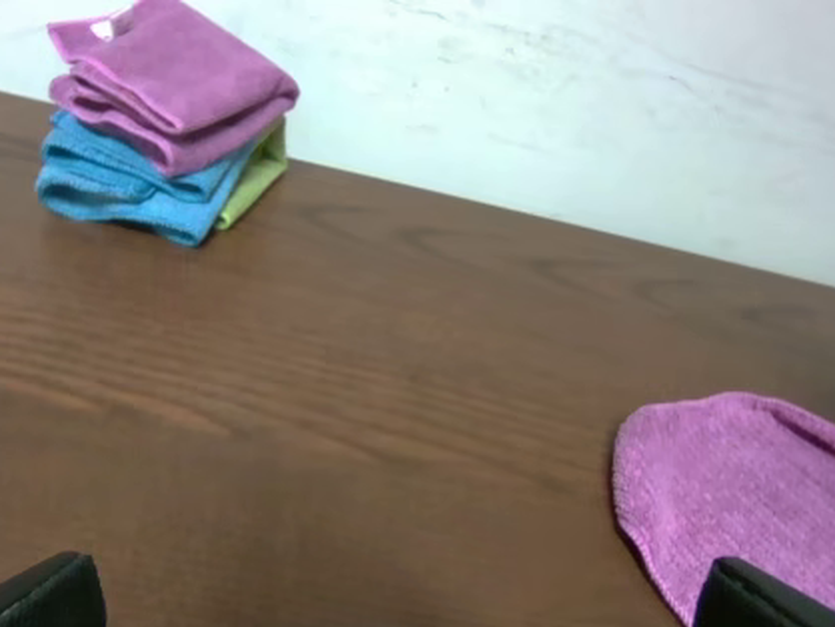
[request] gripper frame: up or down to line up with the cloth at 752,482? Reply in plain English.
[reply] To aim directly at the cloth at 752,482, the end effector must shift, in its own frame, down.
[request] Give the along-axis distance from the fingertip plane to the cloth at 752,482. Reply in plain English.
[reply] Along where the gripper points, the separation between its tips and the cloth at 752,482 is 24.4 centimeters.
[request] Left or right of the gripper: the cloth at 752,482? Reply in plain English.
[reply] Measured against the claw, the cloth at 752,482 lies right.
